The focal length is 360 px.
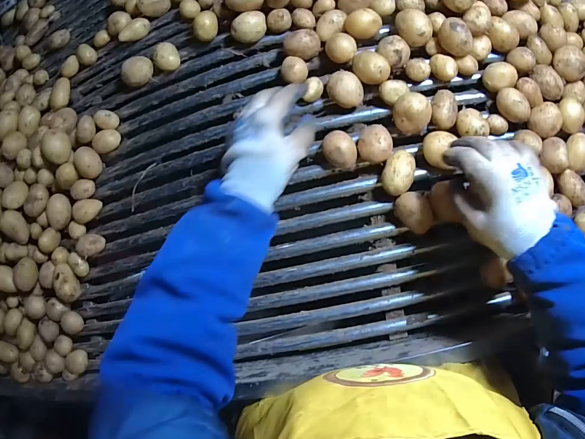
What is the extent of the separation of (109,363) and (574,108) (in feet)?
2.053

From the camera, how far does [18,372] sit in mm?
536

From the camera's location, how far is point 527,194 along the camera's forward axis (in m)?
0.268

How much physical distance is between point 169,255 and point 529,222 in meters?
0.325

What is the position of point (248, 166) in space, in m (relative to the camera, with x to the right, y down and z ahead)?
(-0.044, -0.053, 0.357)

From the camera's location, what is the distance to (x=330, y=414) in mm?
183

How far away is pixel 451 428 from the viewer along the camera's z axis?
14.6 cm

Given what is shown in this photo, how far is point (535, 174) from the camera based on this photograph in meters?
0.281

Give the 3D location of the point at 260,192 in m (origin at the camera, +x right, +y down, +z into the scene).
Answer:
(-0.031, -0.027, 0.354)

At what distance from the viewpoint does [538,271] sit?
0.252 metres

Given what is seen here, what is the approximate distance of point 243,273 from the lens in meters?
0.338

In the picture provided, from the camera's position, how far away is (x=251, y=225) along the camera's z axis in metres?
0.339

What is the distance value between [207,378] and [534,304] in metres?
0.311

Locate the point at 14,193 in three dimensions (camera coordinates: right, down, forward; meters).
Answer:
(-0.500, -0.059, 0.507)

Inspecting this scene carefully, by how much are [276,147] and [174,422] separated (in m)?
0.265

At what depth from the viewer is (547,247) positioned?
24.5 centimetres

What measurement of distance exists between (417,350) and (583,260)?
0.774ft
